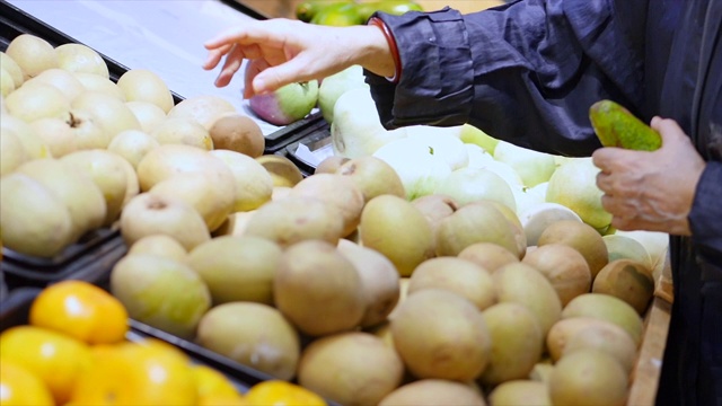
The maximum extent of the orange located at (80, 312) is roughly seven centimetres.
The distance between the lens and the green avocado located at (622, 128) is one hundred five centimetres.
Out of the red bracelet located at (390, 46) and the orange located at (80, 312), the one further from the camera is the red bracelet.
